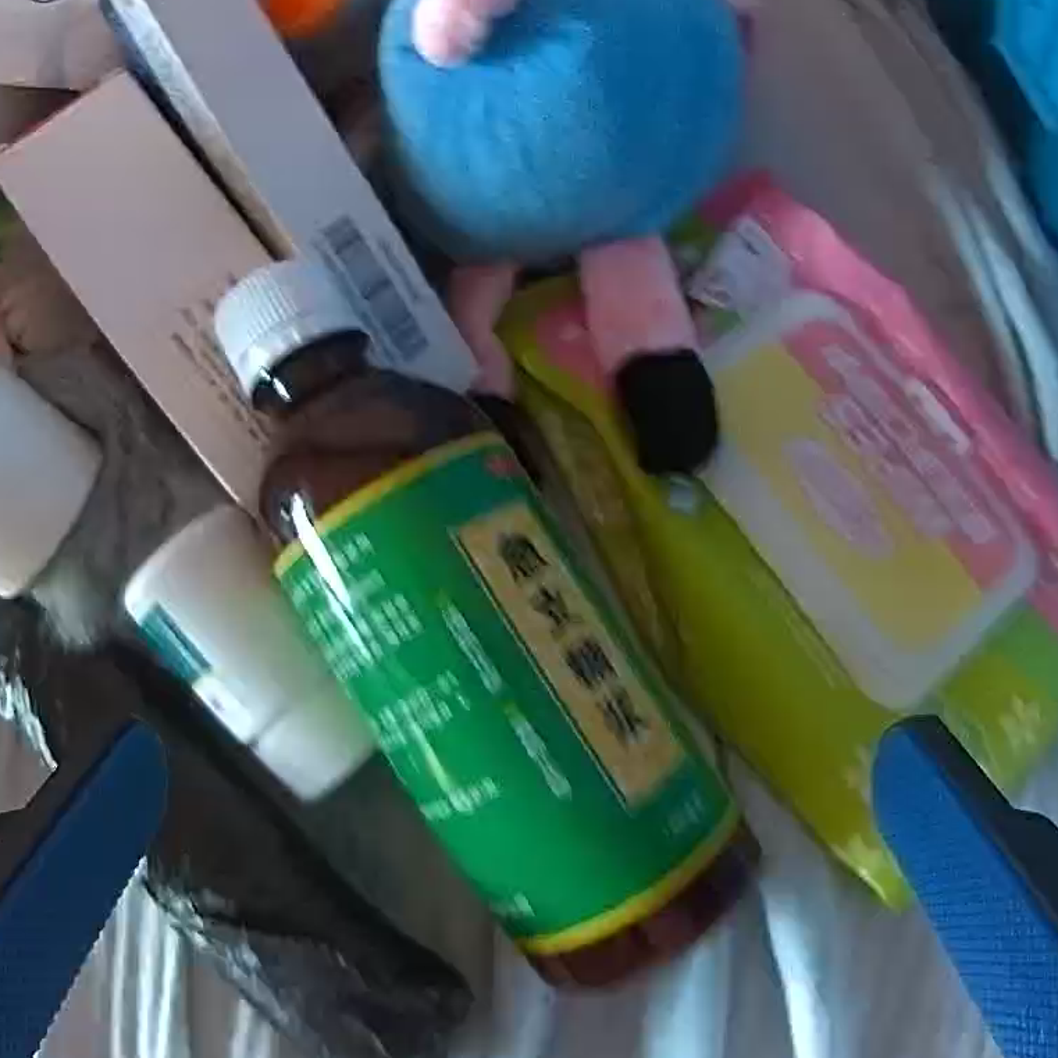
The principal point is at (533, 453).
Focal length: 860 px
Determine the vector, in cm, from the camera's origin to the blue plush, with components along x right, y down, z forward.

(1.3, -6.9, 16.3)

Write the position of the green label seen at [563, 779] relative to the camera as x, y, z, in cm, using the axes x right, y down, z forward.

(0.7, 5.0, 13.2)

